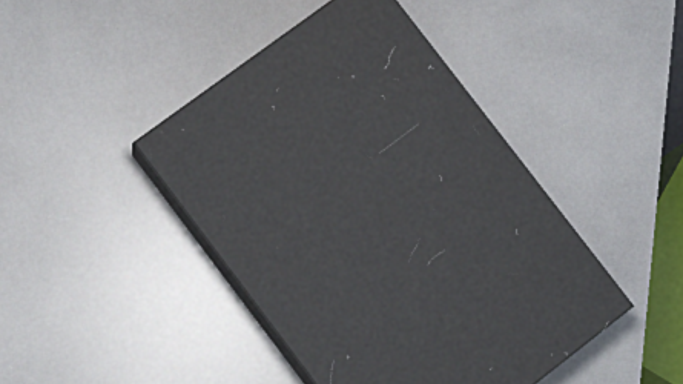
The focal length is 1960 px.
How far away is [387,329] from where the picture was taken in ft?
2.174

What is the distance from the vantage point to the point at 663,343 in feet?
2.841

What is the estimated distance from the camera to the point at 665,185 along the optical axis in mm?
883

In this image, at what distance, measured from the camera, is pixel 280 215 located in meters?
0.665

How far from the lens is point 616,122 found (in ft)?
2.325

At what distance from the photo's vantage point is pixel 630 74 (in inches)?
28.05

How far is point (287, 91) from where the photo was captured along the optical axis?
67.3cm
